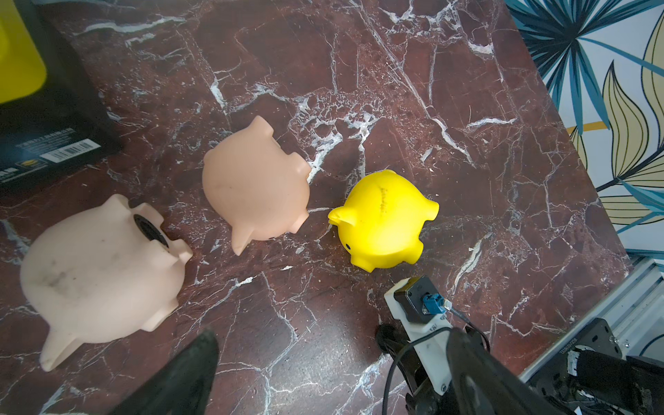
Is the surface at (586,359) at less than 20 cm from the camera? Answer yes or no.
Answer: no
Does the surface at (84,164) appear closer to the camera than the surface at (597,218) in this picture? Answer yes or no.
Answer: yes
How far back from the lens is the surface at (561,347)?
Answer: 39.9 cm
Please compute the straight-line distance between the surface at (293,83) and the surface at (598,71).
Answer: 62.0 cm
What's the depth of the surface at (598,71) in this frame?
Answer: 47.3 cm
camera to the surface at (73,248) longer than camera to the surface at (293,83)? Answer yes or no.
Answer: no
Between the surface at (73,248) and the surface at (586,359), what's the distance?
Answer: 66.8 cm
